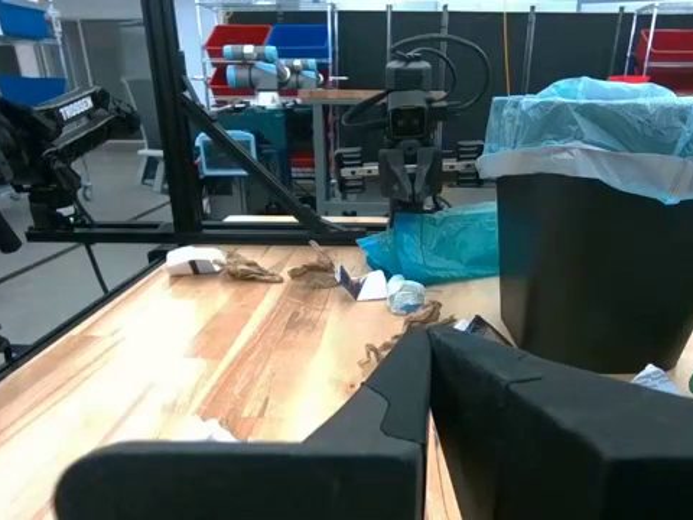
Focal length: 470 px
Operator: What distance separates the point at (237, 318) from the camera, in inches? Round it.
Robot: About 21 inches from the camera.
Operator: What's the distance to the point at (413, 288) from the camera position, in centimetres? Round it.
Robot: The point at (413, 288) sits about 56 centimetres away.
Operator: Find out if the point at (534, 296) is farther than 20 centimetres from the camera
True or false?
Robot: true
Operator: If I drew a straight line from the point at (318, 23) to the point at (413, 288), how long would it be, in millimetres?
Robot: About 4883 millimetres apart.
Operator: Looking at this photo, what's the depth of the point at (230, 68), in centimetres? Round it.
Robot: Looks like 271 centimetres.
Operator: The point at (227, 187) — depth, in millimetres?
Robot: It's about 2873 millimetres away.
